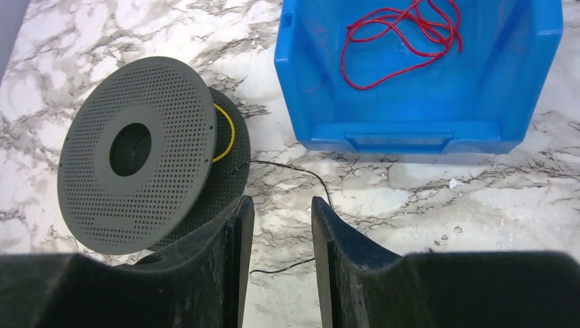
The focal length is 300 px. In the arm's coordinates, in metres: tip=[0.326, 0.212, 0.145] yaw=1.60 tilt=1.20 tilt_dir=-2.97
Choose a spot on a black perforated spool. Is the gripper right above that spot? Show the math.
Black perforated spool: at (224, 187)
Going straight down, the gripper lands at: (337, 227)
Gap right in the image ≈ -0.116 m
Gap up in the image ≈ 0.045 m
Image right, in the arm's axes = (cos(yaw), sin(yaw)) = (cos(1.60), sin(1.60)) = (-0.029, 1.000)
Image up, in the arm's axes = (-sin(yaw), cos(yaw)) = (-1.000, -0.029)
Move = gap right × image right + gap up × image up = -0.116 × (-0.029, 1.000) + 0.045 × (-1.000, -0.029) = (-0.042, -0.117) m
Target = tip + move = (0.326, 0.212) + (-0.042, -0.117) = (0.284, 0.095) m
Distance to move = √((-0.042)² + (-0.117)²) = 0.124 m
Lined up (within 0.02 m)? 0.124 ≥ 0.02, so no
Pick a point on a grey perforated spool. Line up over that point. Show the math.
Grey perforated spool: at (139, 145)
Going straight down, the gripper lands at: (337, 227)
Gap right in the image ≈ -0.209 m
Gap up in the image ≈ 0.095 m
Image right, in the arm's axes = (cos(yaw), sin(yaw)) = (cos(1.60), sin(1.60)) = (-0.029, 1.000)
Image up, in the arm's axes = (-sin(yaw), cos(yaw)) = (-1.000, -0.029)
Move = gap right × image right + gap up × image up = -0.209 × (-0.029, 1.000) + 0.095 × (-1.000, -0.029) = (-0.089, -0.212) m
Target = tip + move = (0.326, 0.212) + (-0.089, -0.212) = (0.237, 0.000) m
Distance to move = √((-0.089)² + (-0.212)²) = 0.230 m
Lined up before moving (within 0.02 m)? 0.230 ≥ 0.02, so no
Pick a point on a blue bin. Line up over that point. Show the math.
Blue bin: at (453, 107)
Going straight down, the gripper lands at: (337, 227)
Gap right in the image ≈ 0.108 m
Gap up in the image ≈ 0.096 m
Image right, in the arm's axes = (cos(yaw), sin(yaw)) = (cos(1.60), sin(1.60)) = (-0.029, 1.000)
Image up, in the arm's axes = (-sin(yaw), cos(yaw)) = (-1.000, -0.029)
Move = gap right × image right + gap up × image up = 0.108 × (-0.029, 1.000) + 0.096 × (-1.000, -0.029) = (-0.099, 0.105) m
Target = tip + move = (0.326, 0.212) + (-0.099, 0.105) = (0.227, 0.317) m
Distance to move = √((-0.099)² + 0.105²) = 0.144 m
Lined up before moving (within 0.02 m)? 0.144 ≥ 0.02, so no
